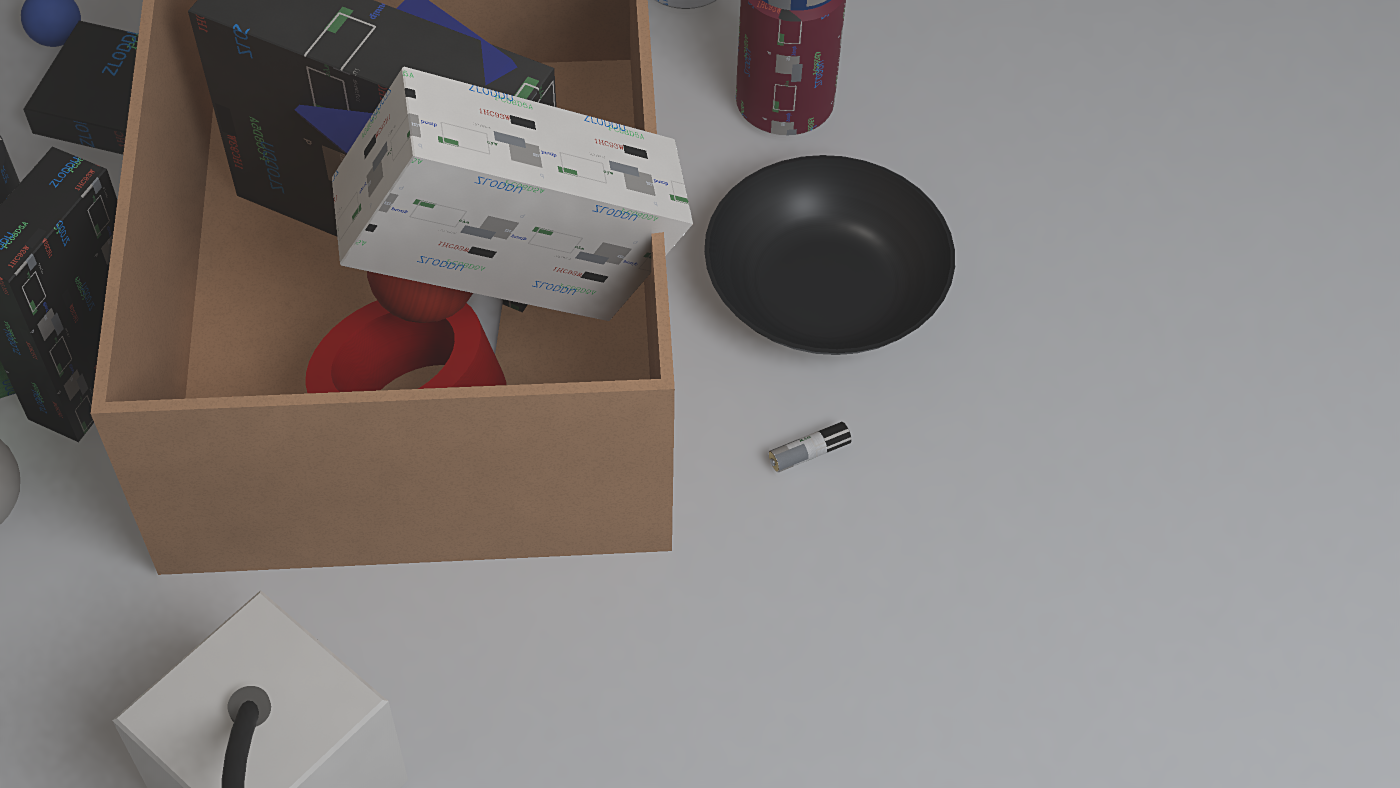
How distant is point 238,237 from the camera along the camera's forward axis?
1305 millimetres

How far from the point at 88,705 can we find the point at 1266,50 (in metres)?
0.905

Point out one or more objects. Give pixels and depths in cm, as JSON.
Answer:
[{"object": "box", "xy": [55, 287], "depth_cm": 112.9}, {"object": "battery", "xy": [810, 447], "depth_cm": 121.1}]

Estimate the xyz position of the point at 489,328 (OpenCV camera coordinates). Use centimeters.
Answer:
(-13.0, -4.1, 124.0)

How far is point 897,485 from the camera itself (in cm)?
121.2

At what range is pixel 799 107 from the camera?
1338 mm

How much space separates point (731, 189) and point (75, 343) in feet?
1.367

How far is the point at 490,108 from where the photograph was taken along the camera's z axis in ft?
3.490

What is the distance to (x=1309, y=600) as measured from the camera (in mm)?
1174

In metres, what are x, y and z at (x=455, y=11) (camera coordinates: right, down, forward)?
(-0.165, -0.258, 1.351)

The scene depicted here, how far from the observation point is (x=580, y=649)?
1.146m

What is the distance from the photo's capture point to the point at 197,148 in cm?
130.6

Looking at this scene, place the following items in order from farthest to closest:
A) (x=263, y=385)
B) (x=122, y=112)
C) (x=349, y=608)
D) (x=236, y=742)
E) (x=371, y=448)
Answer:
(x=122, y=112) > (x=263, y=385) > (x=349, y=608) > (x=371, y=448) > (x=236, y=742)

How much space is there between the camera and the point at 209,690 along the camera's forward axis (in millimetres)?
1014

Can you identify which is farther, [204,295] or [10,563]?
[204,295]

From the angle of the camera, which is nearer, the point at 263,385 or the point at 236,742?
the point at 236,742

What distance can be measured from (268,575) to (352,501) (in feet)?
0.303

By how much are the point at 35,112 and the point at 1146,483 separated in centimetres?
76.2
